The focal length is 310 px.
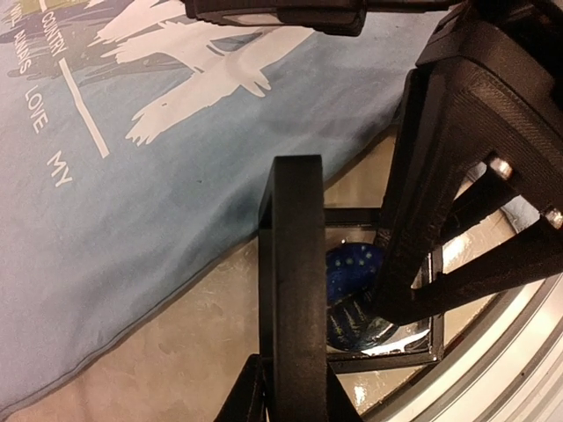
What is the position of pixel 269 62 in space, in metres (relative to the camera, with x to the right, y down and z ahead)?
(-0.007, -0.078, 0.150)

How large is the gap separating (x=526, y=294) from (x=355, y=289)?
0.103 m

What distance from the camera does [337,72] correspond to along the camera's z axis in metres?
0.147

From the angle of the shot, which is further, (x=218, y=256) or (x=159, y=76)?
(x=159, y=76)

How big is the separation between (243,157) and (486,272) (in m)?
0.109

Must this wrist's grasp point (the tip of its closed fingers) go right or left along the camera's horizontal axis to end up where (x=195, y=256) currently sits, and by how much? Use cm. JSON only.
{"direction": "left", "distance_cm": 3.8}

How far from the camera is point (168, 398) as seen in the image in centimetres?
12.1

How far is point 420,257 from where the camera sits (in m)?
0.076

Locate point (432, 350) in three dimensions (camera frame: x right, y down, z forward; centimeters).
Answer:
(6.6, 6.1, 11.7)

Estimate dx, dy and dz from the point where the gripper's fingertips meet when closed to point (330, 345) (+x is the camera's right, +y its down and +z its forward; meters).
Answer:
(0.018, 0.004, 0.025)

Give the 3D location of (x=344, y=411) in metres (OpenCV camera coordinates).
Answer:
(0.014, 0.046, 0.061)

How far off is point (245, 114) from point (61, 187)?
10.9 cm

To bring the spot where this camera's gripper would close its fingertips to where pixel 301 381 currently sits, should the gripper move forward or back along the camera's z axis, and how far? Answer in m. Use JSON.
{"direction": "back", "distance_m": 0.034}

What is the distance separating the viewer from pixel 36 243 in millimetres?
134

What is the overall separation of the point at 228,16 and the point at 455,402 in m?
0.187

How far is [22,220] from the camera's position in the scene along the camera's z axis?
137mm

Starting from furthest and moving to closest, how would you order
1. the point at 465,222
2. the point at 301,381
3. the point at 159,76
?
the point at 159,76 → the point at 465,222 → the point at 301,381

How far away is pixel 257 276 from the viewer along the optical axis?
0.433 feet

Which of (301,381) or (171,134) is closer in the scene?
(301,381)

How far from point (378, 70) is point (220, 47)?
87 millimetres

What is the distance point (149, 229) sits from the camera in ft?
0.440

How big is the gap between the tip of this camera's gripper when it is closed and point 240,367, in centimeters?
4.0

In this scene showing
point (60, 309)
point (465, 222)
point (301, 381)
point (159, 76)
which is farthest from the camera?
point (159, 76)

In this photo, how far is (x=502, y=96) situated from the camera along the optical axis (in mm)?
48

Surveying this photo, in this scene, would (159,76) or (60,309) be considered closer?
(60,309)

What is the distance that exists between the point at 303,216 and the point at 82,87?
0.171 metres

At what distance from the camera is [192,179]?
0.138m
